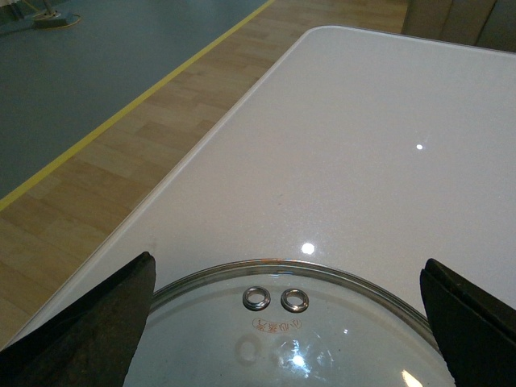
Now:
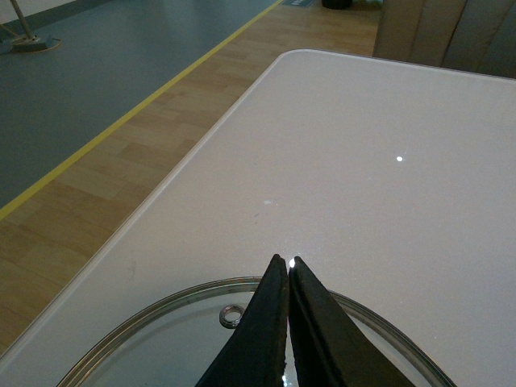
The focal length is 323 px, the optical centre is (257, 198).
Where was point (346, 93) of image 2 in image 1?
[374, 74]
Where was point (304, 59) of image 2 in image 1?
[330, 37]
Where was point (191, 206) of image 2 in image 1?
[213, 185]
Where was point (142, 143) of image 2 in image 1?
[159, 123]
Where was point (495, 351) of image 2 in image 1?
out of view
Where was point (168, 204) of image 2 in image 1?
[190, 182]
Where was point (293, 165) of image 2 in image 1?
[317, 147]
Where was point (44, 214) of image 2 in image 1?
[64, 190]
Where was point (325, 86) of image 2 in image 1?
[352, 66]
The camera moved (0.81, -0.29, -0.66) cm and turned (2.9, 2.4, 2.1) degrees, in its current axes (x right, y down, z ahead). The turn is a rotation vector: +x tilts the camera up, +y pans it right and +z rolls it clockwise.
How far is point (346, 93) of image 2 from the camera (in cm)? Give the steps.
Same point in image 1: (374, 74)
Lens distortion: small
Corrected for the turn = (374, 74) rotated by (-2.9, -2.4, -2.1) degrees = (353, 90)
Shift in x = 353 − 346 = 7 px, too small to triangulate
Estimated depth ≈ 44.7 cm
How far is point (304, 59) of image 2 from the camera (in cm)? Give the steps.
Same point in image 1: (330, 37)
Lens distortion: small
Corrected for the turn = (330, 37) rotated by (-2.9, -2.4, -2.1) degrees = (309, 56)
Shift in x = 309 − 304 = 5 px, too small to triangulate
Estimated depth ≈ 53.1 cm
